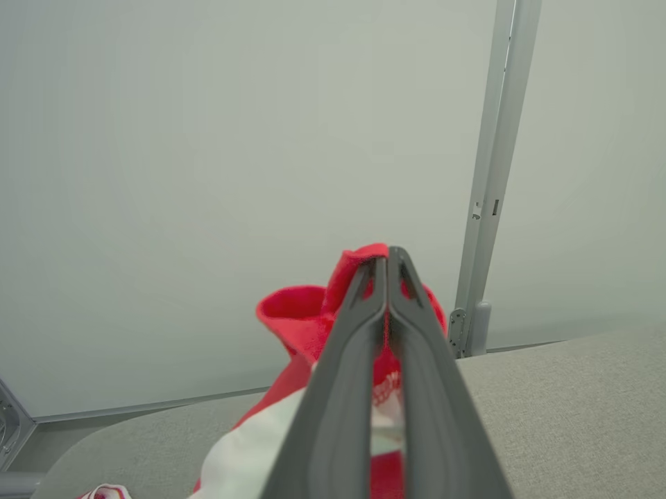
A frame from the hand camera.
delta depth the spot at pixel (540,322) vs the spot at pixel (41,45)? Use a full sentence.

Along the depth axis, the spot at pixel (540,322) lies beyond the spot at pixel (41,45) by 34.3 centimeters.

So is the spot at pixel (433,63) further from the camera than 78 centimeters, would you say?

No

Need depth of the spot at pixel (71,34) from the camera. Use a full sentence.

The camera sees the spot at pixel (71,34) at a depth of 45.7 centimeters.

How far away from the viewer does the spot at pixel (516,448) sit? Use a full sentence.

The distance from the camera to the spot at pixel (516,448) is 35.9 centimeters.

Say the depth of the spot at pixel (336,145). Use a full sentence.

The spot at pixel (336,145) is at a depth of 55.2 centimeters.

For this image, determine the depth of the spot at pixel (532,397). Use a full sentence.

The range from the camera to the spot at pixel (532,397) is 41.9 centimeters.

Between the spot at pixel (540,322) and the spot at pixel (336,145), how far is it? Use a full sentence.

The real-world distance between the spot at pixel (336,145) and the spot at pixel (540,322) is approximately 67.4 centimeters.

